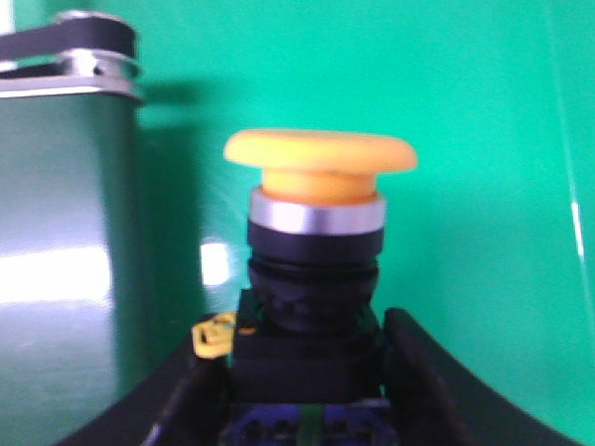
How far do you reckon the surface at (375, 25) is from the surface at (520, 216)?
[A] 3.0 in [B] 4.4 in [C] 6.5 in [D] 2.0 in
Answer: [B] 4.4 in
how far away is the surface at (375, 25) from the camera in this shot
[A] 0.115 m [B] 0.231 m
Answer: [B] 0.231 m
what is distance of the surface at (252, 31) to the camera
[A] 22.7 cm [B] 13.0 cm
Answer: [A] 22.7 cm
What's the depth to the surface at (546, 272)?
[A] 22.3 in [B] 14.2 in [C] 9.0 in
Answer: [C] 9.0 in
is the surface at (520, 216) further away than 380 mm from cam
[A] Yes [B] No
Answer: [B] No
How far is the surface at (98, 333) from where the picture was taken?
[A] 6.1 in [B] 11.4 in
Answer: [A] 6.1 in
